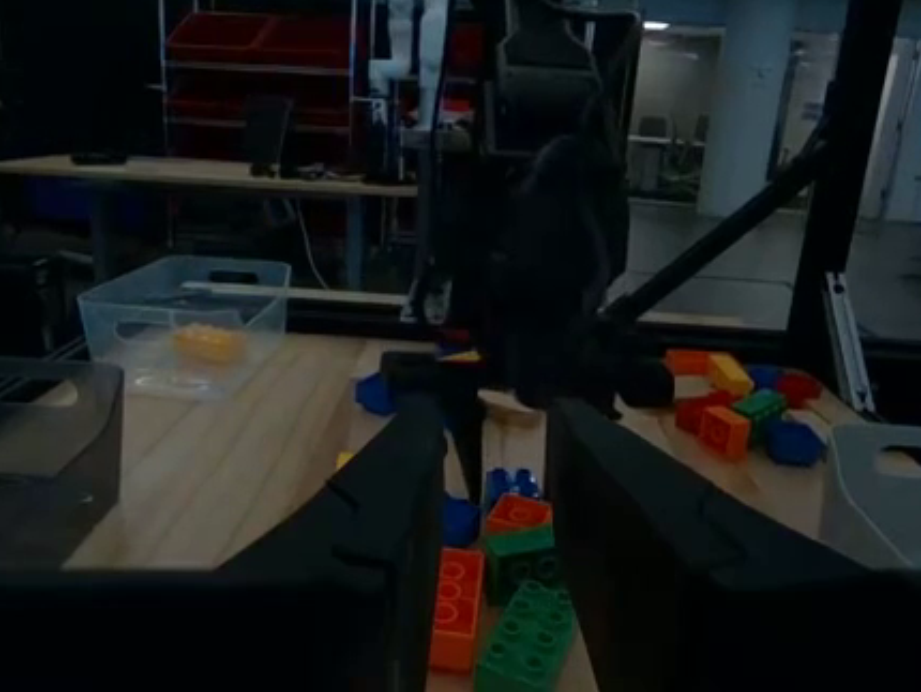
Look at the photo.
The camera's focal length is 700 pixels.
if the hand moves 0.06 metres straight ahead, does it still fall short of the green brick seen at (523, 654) Yes
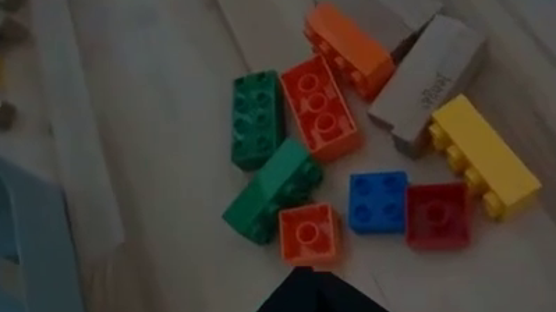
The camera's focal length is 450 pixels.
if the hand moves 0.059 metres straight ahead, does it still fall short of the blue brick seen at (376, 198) Yes
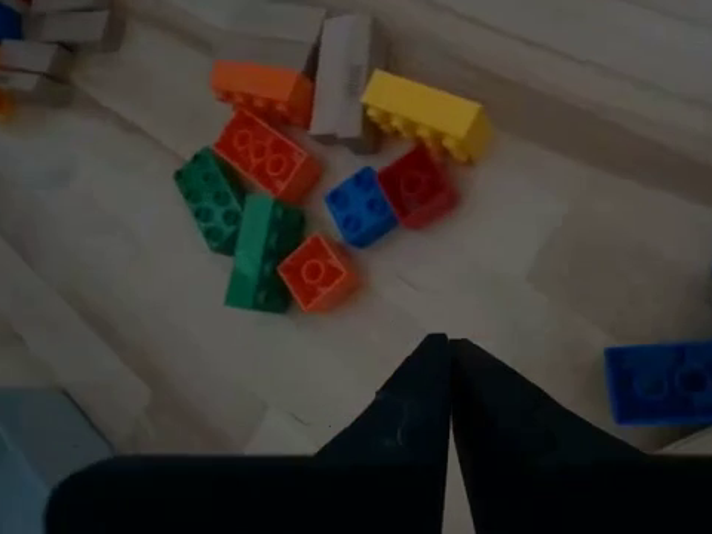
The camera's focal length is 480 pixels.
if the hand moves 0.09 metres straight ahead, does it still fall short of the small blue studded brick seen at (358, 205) Yes
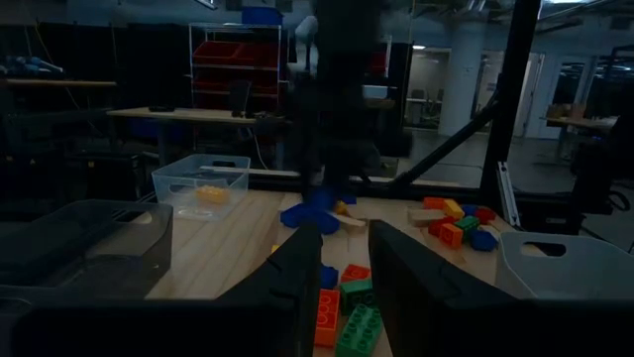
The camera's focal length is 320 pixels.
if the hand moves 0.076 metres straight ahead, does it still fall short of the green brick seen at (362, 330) Yes
